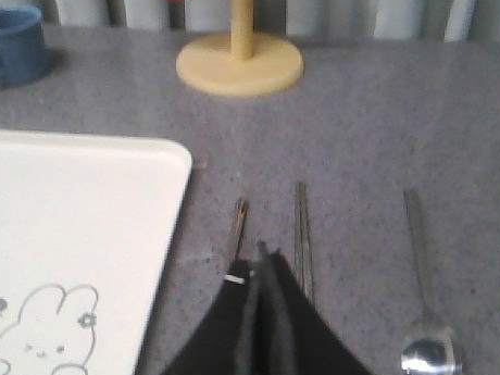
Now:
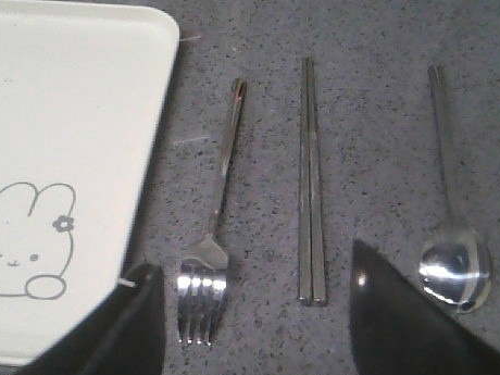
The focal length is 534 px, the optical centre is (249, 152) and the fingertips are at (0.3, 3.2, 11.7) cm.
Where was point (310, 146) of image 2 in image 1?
[303, 254]
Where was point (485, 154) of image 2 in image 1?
[456, 263]
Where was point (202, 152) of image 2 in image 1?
[209, 260]
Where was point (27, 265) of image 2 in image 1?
[54, 356]
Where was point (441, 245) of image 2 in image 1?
[420, 340]
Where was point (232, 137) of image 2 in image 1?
[235, 247]
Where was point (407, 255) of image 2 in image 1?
[390, 349]
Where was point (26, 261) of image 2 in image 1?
[53, 352]
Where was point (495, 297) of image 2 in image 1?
out of view
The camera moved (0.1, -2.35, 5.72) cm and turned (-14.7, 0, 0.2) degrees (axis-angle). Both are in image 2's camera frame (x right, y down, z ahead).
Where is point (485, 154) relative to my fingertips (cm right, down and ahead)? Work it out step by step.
Match in image 1: (456, 263)
Lens distortion: small
With the camera's turn undone = (456, 263) rotated by (14.7, 0, -0.2) degrees = (452, 124)
Parallax in x = 452 - 485 = -33 px
Pixels from centre = 452 - 249 = 203 px
Depth = (focal length · move right - pixels from centre · move ahead) / parallax = (534 · 0.1 - 203 · 5.72) / (-33) = (53.4 - 1161.16) / (-33) = -1107.76 / (-33) = 33.6 cm
Right of the camera ≈ 14.7 cm
Down from the camera ≈ 0.1 cm
Offset = (right, down, depth) - fingertips = (14.7, 0.1, 33.6) - (0.3, 3.2, 11.7) = (14.4, -3.1, 21.9) cm
Would closing now pinch that exact spot? no
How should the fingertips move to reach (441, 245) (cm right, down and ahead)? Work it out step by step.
Match in image 1: (420, 340)
Lens distortion: small
With the camera's turn undone = (420, 340) rotated by (14.7, 0, -0.2) degrees = (411, 195)
Parallax in y = 195 - 245 = -50 px
Pixels from centre = 195 - 152 = 43 px
Depth = (focal length · move down - pixels from centre · move ahead) / parallax = (534 · (-2.35) - 43 · 5.72) / (-50) = (-1254.9 - 245.96) / (-50) = -1500.86 / (-50) = 30.0 cm
Right of the camera = (x - centre x) · depth / focal length = (441 - 249) · 30.0 / 534 = 10.8 cm
Down from the camera = (y - centre y) · depth / focal length = (245 - 152) · 30.0 / 534 = 5.2 cm
Offset = (right, down, depth) - fingertips = (10.8, 5.2, 30.0) - (0.3, 3.2, 11.7) = (10.5, 2.0, 18.3) cm
Would closing now pinch that exact spot? no
